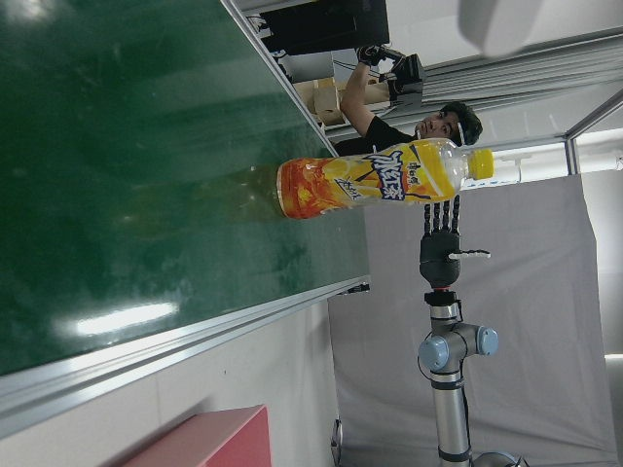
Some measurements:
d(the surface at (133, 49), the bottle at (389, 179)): 291 millimeters.
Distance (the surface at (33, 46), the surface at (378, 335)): 1614 millimeters.
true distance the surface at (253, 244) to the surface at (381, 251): 1337 millimeters.
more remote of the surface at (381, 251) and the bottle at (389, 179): The surface at (381, 251).
